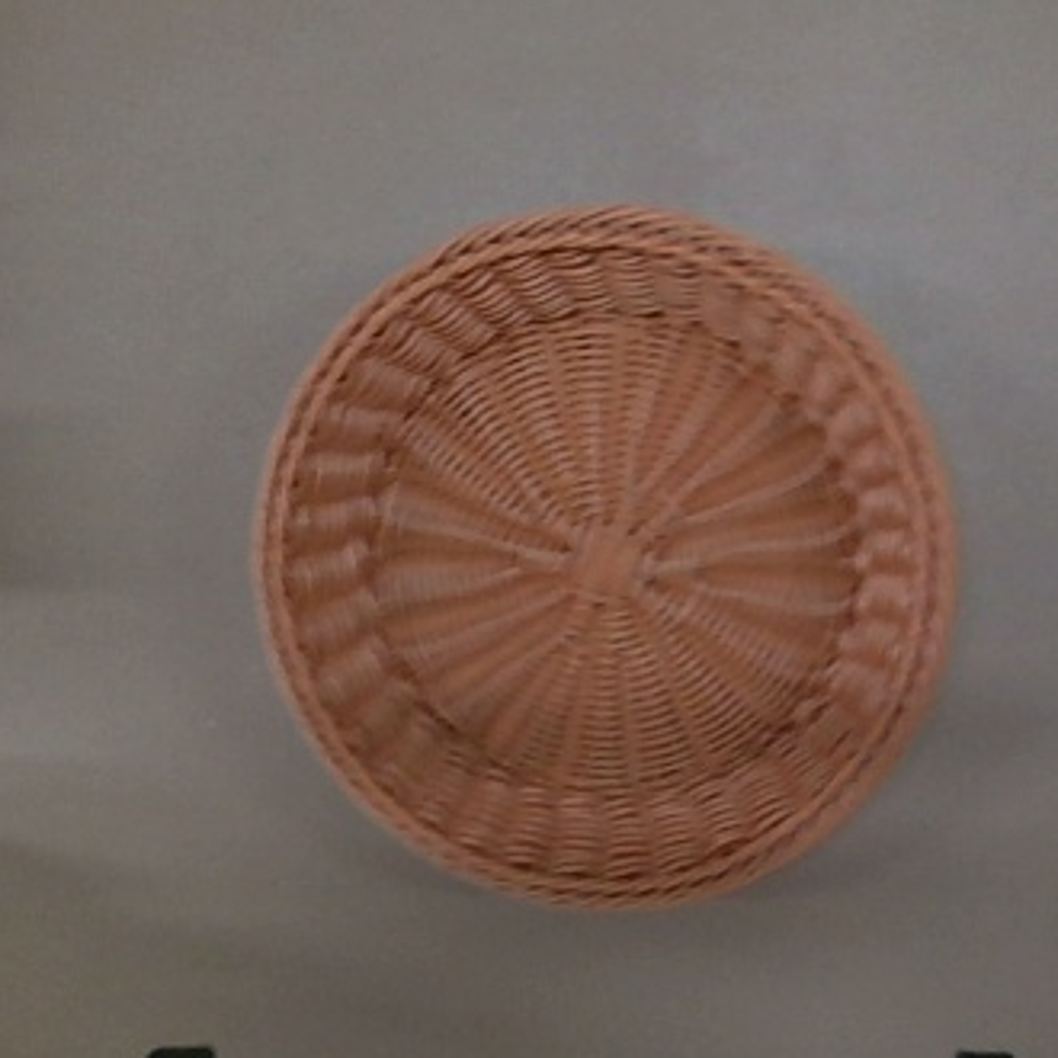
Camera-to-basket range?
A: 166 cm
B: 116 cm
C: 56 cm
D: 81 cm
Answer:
C: 56 cm
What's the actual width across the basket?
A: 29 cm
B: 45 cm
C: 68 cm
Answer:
A: 29 cm
